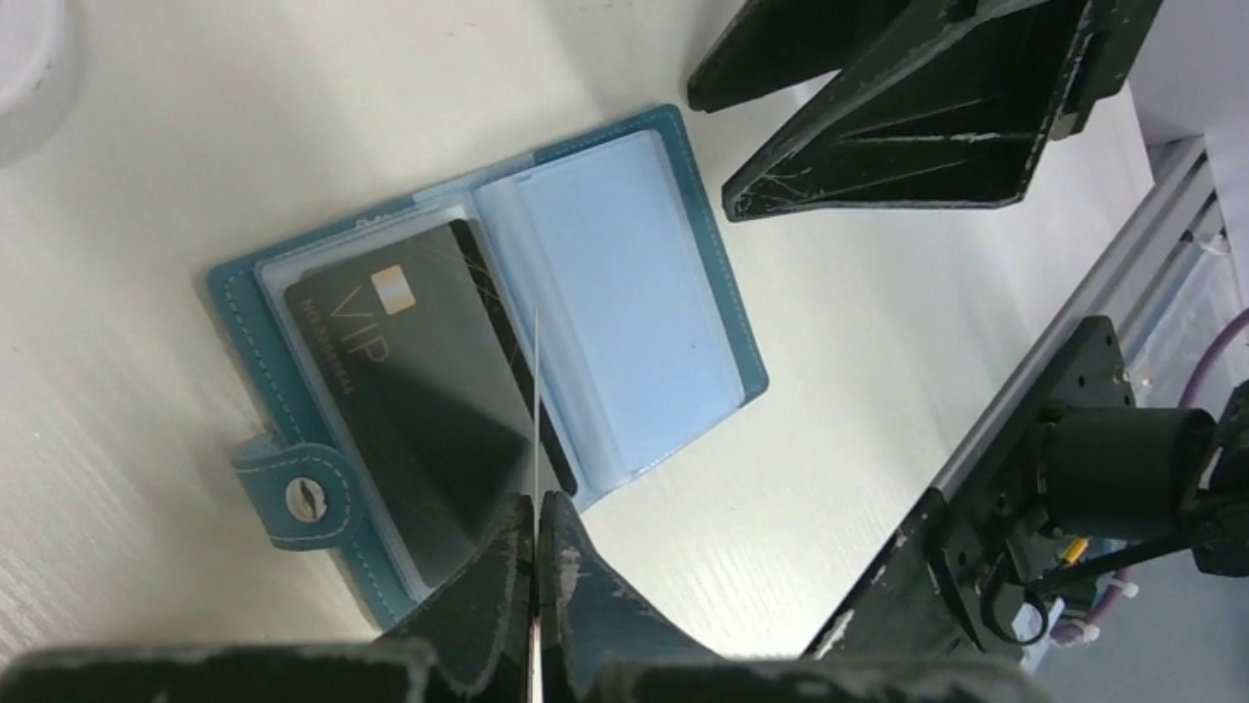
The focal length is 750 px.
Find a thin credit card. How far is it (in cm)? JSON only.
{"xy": [401, 322], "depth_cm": 19.1}
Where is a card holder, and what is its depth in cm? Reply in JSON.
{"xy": [579, 227], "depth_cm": 21.9}
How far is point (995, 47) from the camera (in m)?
0.182
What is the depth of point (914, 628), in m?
0.324
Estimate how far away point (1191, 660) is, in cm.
48.7
